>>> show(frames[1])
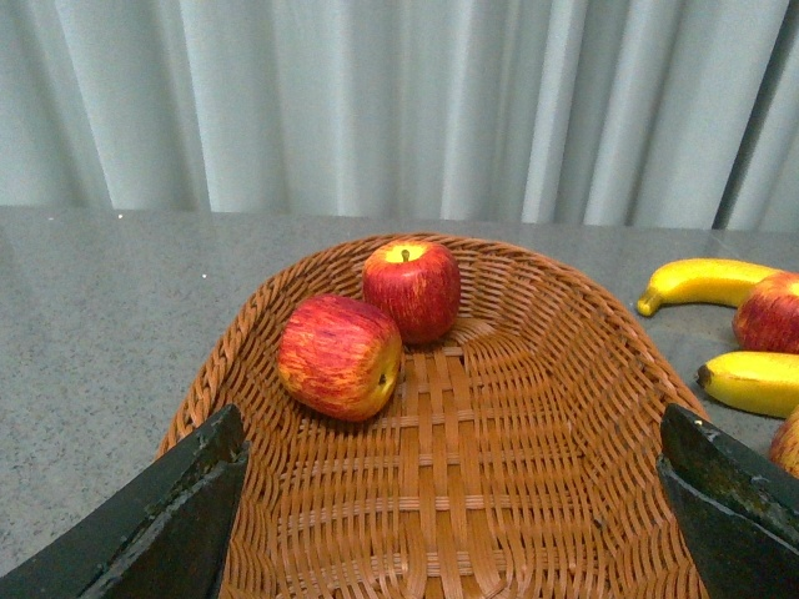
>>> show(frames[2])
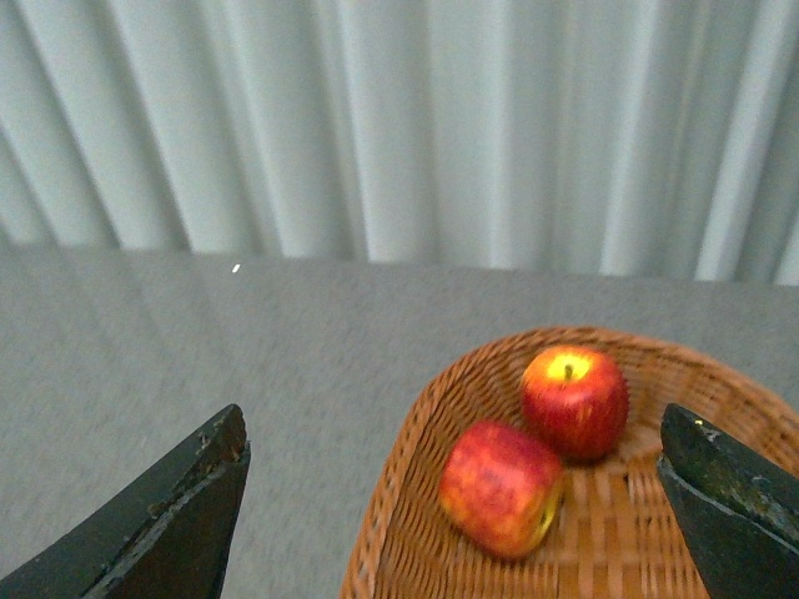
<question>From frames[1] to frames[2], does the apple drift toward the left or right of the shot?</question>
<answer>right</answer>
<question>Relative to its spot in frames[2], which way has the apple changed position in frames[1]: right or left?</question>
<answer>left</answer>
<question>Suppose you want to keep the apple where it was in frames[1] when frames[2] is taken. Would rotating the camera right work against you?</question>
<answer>no</answer>
